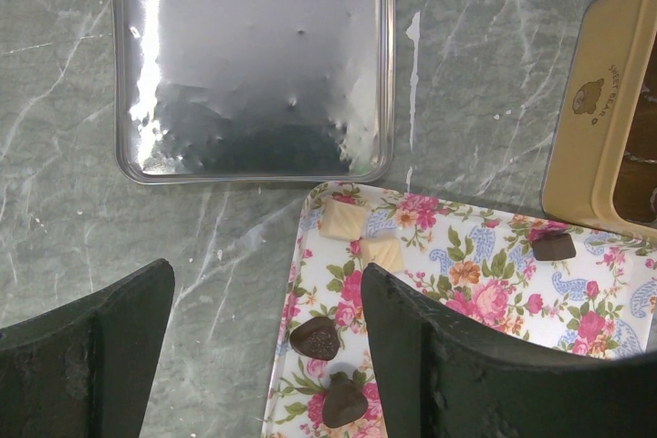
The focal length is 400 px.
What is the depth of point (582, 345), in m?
0.318
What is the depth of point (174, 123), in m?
0.262
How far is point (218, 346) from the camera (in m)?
0.278
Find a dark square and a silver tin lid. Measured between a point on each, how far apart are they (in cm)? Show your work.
Dark square: pixel (553, 246), depth ≈ 28.9 cm
Silver tin lid: pixel (252, 82), depth ≈ 26.8 cm
Gap across the image ≈ 24.8 cm
Depth gap = 28.9 - 26.8 = 2.1 cm
Distance = √(gap across the image² + depth gap²) = √(24.8² + 2.1²) = 24.9 cm
